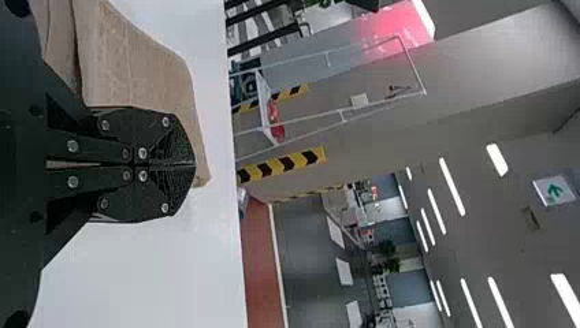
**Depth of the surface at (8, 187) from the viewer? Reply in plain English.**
The range from the camera to the surface at (8, 187) is 0.10 metres.

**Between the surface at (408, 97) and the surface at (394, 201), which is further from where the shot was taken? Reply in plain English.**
Of the surface at (394, 201) and the surface at (408, 97), the more distant from the viewpoint is the surface at (394, 201).

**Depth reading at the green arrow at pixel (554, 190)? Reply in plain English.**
In this image, the depth of the green arrow at pixel (554, 190) is roughly 2.51 metres.

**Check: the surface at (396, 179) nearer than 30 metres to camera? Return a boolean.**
True

